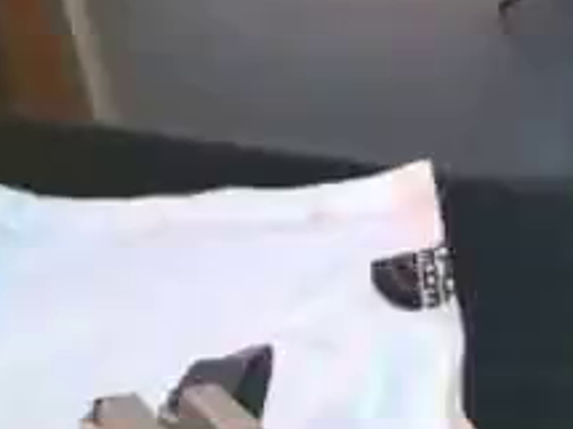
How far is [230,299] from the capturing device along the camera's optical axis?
0.966ft

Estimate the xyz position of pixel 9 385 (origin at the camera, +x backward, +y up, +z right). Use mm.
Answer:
(-276, -50, -82)

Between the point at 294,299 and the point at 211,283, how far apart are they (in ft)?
0.097

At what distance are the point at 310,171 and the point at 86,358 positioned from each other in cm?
11.4

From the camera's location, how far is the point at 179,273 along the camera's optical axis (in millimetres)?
307

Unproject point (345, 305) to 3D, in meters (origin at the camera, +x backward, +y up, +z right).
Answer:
(-0.288, -0.029, 0.020)

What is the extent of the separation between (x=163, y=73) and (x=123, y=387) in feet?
6.164

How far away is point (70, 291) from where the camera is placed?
0.999 feet

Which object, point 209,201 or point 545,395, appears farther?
point 209,201

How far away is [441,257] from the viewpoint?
0.300 meters

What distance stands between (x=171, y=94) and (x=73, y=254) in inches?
68.13

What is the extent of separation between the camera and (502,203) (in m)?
0.321

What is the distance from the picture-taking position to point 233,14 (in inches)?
90.87

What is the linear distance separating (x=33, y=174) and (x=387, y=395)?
180mm

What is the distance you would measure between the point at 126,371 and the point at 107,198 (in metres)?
0.089

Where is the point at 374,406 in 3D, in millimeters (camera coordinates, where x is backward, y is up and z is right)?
(-255, -55, 26)

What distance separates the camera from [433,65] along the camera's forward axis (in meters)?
2.026

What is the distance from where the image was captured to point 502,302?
0.283m

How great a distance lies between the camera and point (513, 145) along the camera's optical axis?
174.6cm

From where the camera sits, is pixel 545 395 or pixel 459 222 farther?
pixel 459 222

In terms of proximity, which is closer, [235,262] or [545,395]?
[545,395]
